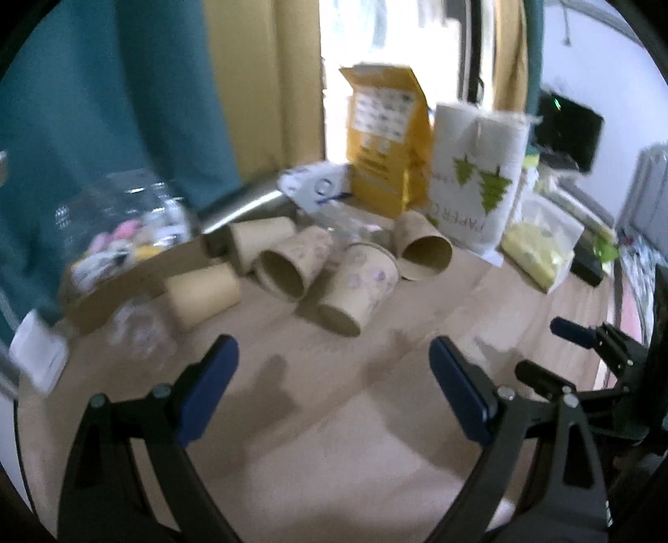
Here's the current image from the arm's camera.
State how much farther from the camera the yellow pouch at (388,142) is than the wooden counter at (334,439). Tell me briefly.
By about 0.156 m.
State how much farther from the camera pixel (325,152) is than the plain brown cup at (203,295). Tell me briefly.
By about 0.197 m.
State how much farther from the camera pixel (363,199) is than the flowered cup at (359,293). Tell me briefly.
By about 0.219 m.
